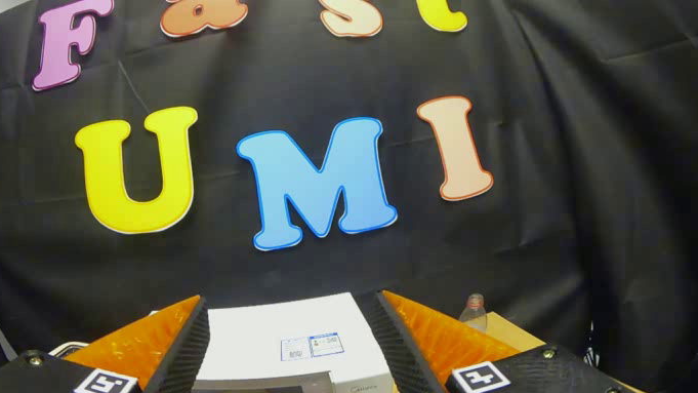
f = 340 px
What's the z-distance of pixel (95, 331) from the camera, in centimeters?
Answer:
Looks like 55.7cm.
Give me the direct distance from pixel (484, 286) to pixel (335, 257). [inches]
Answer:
17.1in or so.
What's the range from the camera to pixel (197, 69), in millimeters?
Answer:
About 629mm.
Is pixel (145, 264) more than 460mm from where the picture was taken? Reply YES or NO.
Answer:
YES
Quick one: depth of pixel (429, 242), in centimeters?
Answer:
Roughly 80.6cm from the viewpoint.
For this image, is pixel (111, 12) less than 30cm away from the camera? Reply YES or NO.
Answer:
NO
